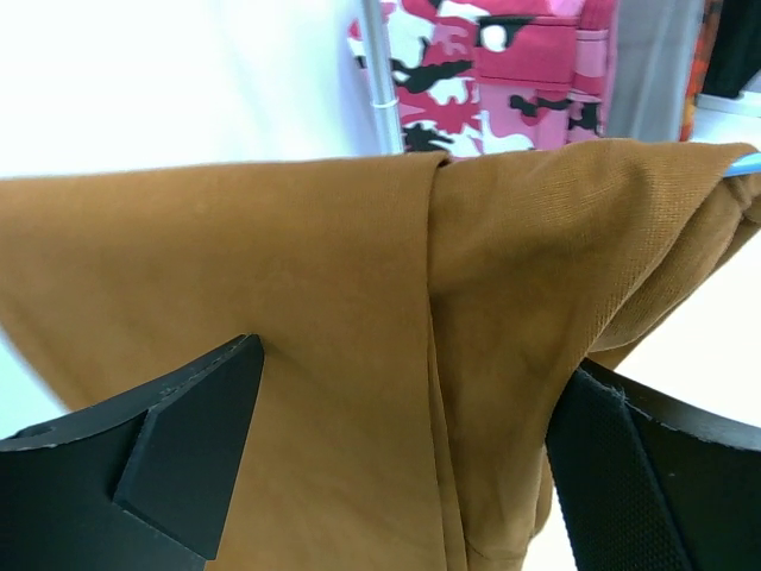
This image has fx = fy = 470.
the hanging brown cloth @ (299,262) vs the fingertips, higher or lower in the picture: Higher.
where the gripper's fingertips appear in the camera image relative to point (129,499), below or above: Above.
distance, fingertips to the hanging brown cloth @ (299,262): 4.1 cm.
